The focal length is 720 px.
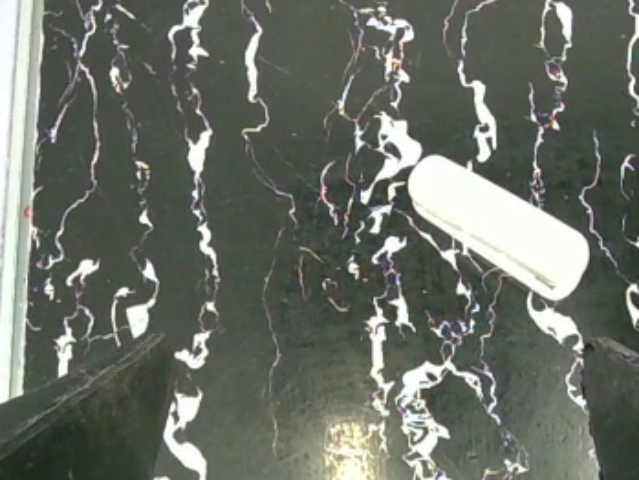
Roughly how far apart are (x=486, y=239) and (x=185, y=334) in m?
0.187

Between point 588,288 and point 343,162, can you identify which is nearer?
point 588,288

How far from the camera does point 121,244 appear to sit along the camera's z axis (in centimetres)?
45.4

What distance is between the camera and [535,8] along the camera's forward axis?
438 mm

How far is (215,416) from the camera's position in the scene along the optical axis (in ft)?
1.368

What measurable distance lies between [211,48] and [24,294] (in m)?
0.195

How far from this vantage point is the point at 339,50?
0.457 m

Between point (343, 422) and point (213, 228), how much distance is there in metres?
0.142

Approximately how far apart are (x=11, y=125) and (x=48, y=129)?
0.088 feet

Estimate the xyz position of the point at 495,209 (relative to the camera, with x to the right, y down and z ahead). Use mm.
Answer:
(91, -16, 364)

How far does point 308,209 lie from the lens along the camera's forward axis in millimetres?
435

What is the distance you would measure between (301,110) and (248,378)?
6.59 inches

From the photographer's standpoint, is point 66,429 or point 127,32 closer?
point 66,429

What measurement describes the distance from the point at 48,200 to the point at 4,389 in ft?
0.392

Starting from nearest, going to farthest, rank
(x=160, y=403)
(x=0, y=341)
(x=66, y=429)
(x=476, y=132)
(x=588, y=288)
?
(x=66, y=429)
(x=160, y=403)
(x=588, y=288)
(x=476, y=132)
(x=0, y=341)

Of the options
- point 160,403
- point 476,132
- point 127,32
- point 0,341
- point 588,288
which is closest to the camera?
point 160,403

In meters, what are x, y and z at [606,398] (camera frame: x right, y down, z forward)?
(0.053, 0.029, 0.126)

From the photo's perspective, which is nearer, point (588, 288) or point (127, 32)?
point (588, 288)

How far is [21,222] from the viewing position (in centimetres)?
47.2

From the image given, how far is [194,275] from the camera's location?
1.442 feet

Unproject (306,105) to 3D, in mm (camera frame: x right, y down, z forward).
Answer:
(-7, -84, 452)

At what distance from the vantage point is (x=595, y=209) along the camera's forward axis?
0.401 meters

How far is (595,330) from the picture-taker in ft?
1.264
